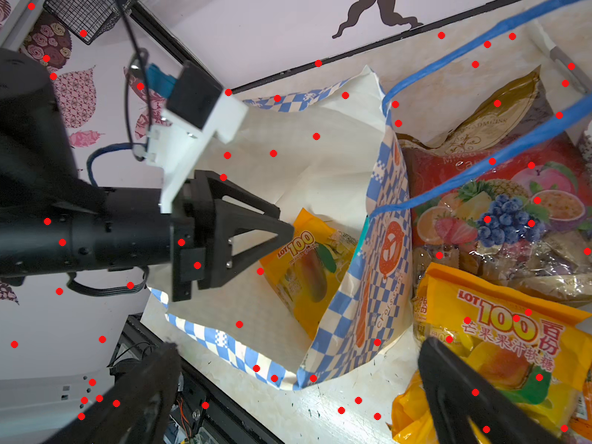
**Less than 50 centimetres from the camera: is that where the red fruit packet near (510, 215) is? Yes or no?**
Yes.

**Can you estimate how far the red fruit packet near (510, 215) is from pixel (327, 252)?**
Roughly 23.0 centimetres.

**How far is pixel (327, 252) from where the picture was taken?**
Roughly 39.6 centimetres.

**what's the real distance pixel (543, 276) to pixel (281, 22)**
Roughly 67.2 centimetres.

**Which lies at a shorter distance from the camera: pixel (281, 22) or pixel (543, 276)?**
Pixel (543, 276).

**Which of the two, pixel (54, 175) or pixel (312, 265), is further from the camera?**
Pixel (312, 265).

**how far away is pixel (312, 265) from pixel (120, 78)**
Roughly 69.9 centimetres.

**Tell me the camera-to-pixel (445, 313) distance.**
Roughly 23.2 centimetres.

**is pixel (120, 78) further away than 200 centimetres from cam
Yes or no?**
No.

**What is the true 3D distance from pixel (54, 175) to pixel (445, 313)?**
Roughly 30.4 centimetres.

